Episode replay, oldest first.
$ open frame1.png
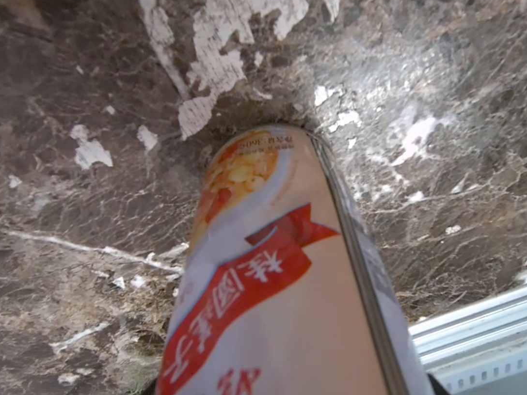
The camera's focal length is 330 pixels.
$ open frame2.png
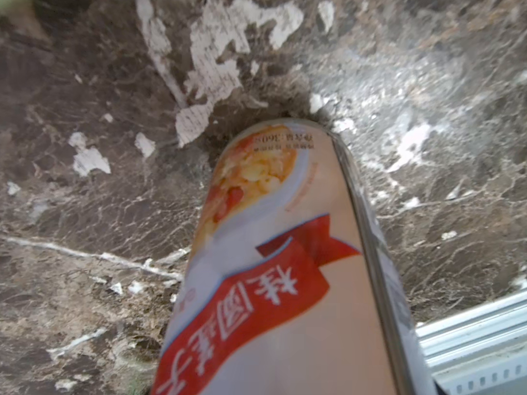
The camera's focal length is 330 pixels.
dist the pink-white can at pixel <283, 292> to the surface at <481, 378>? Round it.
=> They're about 0.31 m apart.
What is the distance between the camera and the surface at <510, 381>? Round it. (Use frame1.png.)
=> About 0.29 m.
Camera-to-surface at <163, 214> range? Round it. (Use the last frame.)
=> I'd estimate 0.16 m.
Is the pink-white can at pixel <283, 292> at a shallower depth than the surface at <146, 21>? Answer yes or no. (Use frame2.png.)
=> Yes.
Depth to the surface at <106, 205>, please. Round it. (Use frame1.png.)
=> It's 0.16 m away.
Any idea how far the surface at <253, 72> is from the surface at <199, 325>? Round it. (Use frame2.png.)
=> It comes to 0.09 m.
